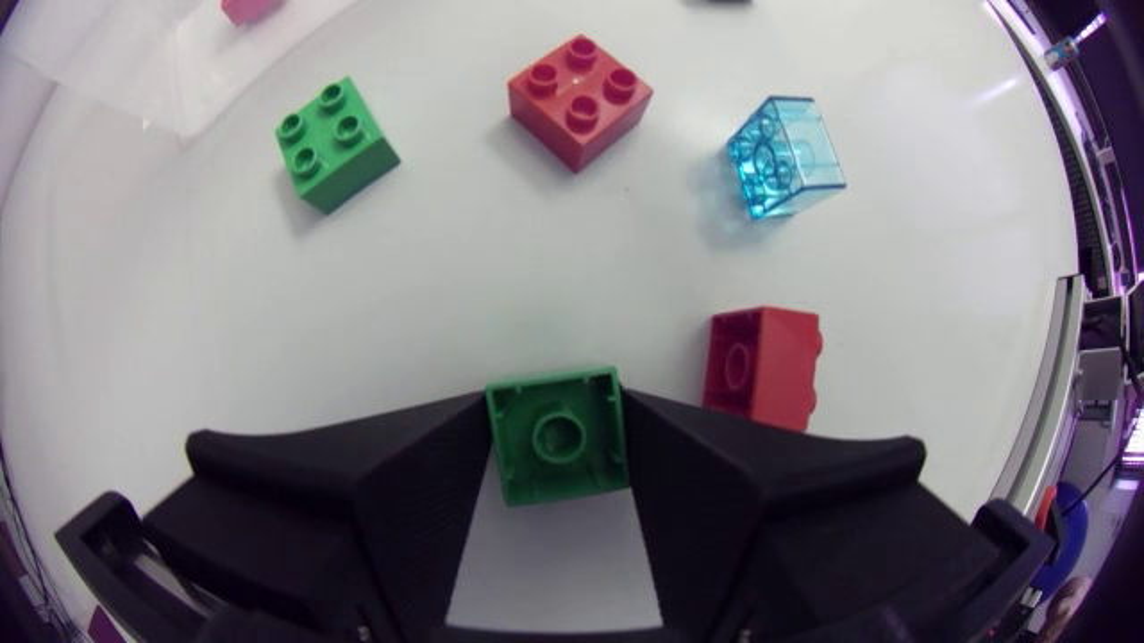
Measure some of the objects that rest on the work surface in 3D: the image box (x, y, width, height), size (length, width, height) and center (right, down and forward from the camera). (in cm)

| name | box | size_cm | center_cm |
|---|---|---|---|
| transparent blue toy brick | [728, 96, 117, 124] | [3.2, 2.4, 3.1] | [6.7, -4.8, 11.1] |
| red toy brick | [508, 36, 144, 135] | [3.5, 3.4, 2.3] | [0.3, -6.5, 11.0] |

